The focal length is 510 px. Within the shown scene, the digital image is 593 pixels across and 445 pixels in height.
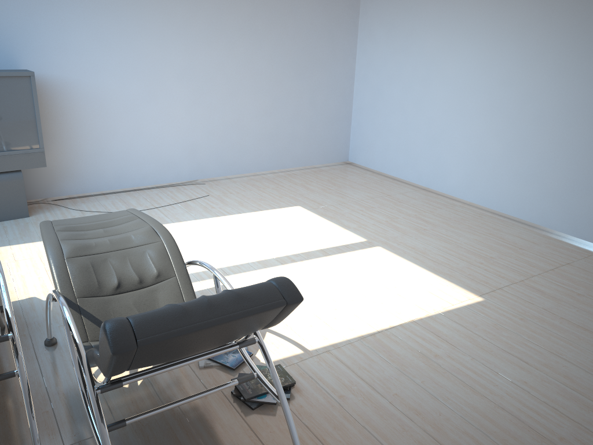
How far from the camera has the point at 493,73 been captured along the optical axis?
5.75 meters

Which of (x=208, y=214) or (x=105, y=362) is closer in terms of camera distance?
(x=105, y=362)

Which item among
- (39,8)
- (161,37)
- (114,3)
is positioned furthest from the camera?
(161,37)

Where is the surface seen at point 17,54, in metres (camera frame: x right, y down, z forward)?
(-2.84, -1.71, 5.24)

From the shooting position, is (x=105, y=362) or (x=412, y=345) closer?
(x=105, y=362)

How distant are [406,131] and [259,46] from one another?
226 cm

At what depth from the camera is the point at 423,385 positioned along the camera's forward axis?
2971mm

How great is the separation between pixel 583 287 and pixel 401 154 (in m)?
3.36

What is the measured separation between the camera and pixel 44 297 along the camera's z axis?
3.77 meters

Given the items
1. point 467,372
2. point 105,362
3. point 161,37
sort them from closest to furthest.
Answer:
1. point 105,362
2. point 467,372
3. point 161,37

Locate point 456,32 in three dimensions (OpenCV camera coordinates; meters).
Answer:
(1.89, -2.25, 6.07)

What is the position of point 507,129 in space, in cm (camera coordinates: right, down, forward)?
(235, -104, 572)

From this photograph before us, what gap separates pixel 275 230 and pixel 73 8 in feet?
10.4

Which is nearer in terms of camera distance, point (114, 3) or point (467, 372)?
point (467, 372)

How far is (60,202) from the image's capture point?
581 centimetres

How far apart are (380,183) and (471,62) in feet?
6.37

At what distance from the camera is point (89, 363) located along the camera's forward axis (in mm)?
2284

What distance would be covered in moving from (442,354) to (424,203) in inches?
129

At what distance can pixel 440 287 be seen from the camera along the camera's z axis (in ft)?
13.7

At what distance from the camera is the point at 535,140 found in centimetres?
546

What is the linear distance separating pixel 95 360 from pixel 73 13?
4.61 m

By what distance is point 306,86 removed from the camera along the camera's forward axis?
23.9ft

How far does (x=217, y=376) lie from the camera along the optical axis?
2.98 m
